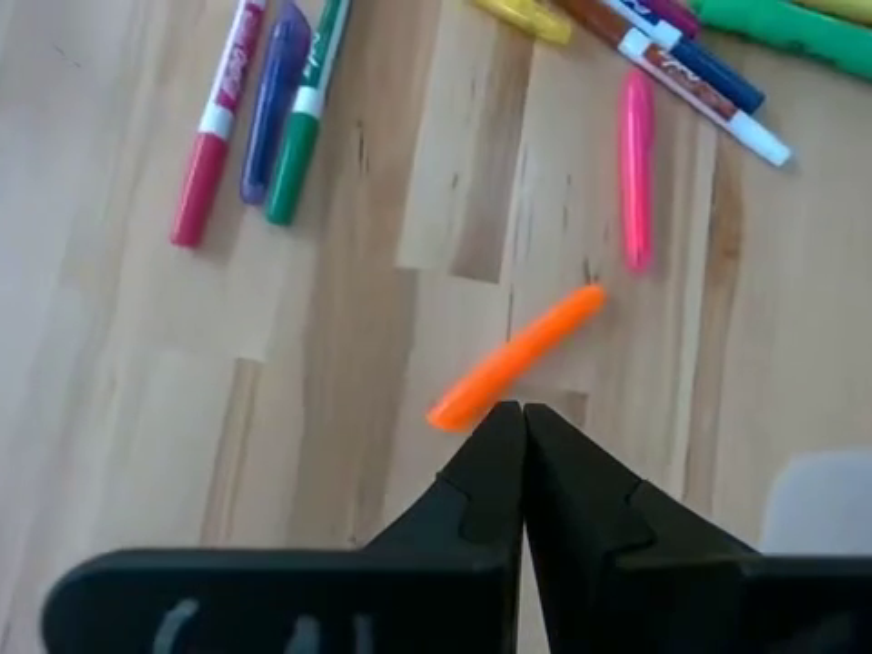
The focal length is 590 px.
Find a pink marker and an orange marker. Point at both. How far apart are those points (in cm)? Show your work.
Pink marker: at (636, 138), depth ≈ 25.4 cm
Orange marker: at (465, 402), depth ≈ 23.4 cm
Offset in the image plane ≈ 13.3 cm
Depth offset = 25.4 − 23.4 = 2.0 cm
Total distance = √(offset in the image plane² + depth offset²) = √(13.3² + 2.0²) = 13.4 cm
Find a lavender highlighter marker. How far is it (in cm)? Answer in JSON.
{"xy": [287, 46], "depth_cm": 24.6}
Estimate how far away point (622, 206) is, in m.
0.256
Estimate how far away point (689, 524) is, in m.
0.064
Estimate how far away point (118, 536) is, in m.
0.223
